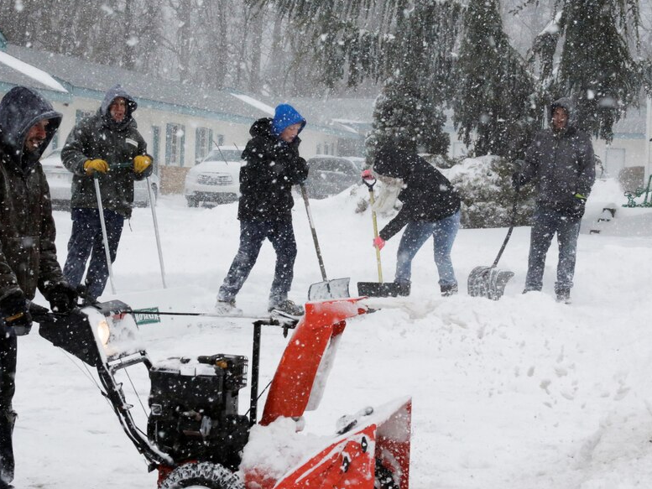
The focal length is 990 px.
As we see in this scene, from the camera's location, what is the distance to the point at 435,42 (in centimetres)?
1834

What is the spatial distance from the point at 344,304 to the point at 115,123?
4.97 metres

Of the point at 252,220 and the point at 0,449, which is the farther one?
the point at 252,220

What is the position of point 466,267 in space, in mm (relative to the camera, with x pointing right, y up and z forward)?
(1819, -303, 12789)

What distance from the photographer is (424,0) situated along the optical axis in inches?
717

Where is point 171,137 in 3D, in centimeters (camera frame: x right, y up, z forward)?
(-582, 405, 3739)

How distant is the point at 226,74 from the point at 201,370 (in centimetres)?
5785

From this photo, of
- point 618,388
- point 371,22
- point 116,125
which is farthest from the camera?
point 371,22

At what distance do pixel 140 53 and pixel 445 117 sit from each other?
121ft

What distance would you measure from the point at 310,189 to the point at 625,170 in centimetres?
2211

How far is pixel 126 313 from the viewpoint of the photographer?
3893 millimetres

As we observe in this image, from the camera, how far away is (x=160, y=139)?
36.3m

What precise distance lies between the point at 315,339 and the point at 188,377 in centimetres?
48

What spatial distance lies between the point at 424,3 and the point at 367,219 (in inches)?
174

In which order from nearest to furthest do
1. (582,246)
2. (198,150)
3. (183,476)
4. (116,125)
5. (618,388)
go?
(183,476) → (618,388) → (116,125) → (582,246) → (198,150)

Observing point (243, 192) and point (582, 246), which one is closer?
point (243, 192)

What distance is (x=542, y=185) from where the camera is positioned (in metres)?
9.88

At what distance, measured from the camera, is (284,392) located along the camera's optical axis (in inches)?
147

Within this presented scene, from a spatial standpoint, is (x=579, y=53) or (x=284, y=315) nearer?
(x=284, y=315)

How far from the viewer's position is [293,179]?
8853 millimetres

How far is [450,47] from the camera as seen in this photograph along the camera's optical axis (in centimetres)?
1826

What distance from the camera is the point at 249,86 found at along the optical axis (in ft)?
198

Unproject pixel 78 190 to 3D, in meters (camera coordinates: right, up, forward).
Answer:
(-2.03, 0.44, 8.11)
